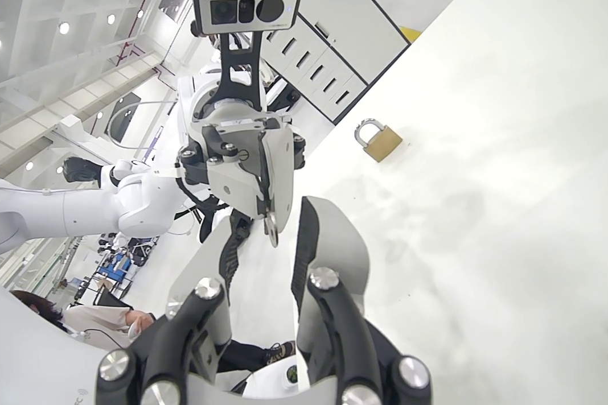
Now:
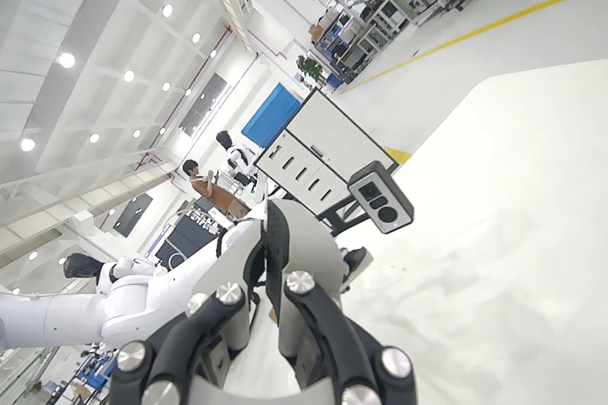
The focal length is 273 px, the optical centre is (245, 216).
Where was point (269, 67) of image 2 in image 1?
out of view
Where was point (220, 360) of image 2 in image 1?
on the gripper
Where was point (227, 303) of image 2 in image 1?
moved
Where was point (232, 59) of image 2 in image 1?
out of view
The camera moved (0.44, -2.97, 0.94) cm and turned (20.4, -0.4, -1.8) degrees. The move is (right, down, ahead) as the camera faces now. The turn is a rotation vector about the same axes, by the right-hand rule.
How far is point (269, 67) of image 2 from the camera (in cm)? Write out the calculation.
Same point in image 1: out of view, so can't triangulate
Depth: about 696.8 cm
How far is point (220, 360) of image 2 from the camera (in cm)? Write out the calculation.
Same point in image 1: it moves with the camera, so can't triangulate
Depth: about 9.6 cm
